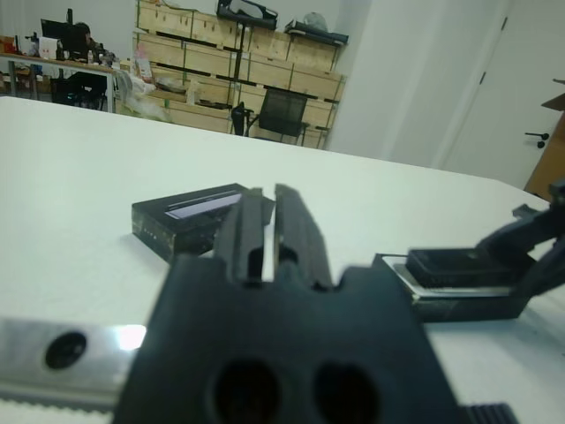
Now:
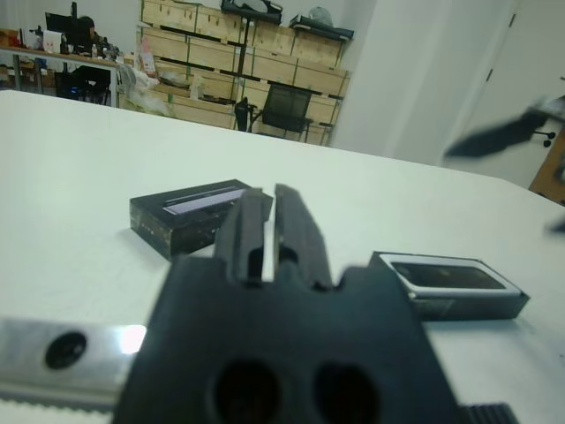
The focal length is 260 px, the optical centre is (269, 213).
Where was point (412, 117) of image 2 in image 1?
[407, 120]
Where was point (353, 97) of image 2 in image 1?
[349, 101]
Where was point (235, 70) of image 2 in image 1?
[231, 75]
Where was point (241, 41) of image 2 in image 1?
[237, 47]
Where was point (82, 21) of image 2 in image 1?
[78, 28]
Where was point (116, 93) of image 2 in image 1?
[112, 98]
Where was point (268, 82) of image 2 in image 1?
[265, 87]
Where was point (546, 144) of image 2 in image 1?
[539, 145]
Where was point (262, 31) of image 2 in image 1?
[258, 36]
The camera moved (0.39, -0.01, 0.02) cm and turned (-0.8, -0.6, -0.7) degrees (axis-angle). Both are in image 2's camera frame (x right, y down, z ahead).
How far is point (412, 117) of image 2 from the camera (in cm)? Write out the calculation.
Same point in image 1: (407, 120)
Lens distortion: small
Corrected for the turn = (407, 120) rotated by (0.8, 0.6, 0.7) degrees = (412, 117)
Shift in x = 412 - 412 = 0 px, too small to triangulate
Estimated depth ≈ 286.4 cm
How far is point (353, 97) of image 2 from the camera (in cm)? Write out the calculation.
Same point in image 1: (349, 101)
Lens distortion: small
Corrected for the turn = (349, 101) rotated by (0.8, 0.6, 0.7) degrees = (354, 97)
Shift in x = 354 - 353 = 1 px, too small to triangulate
Estimated depth ≈ 282.3 cm
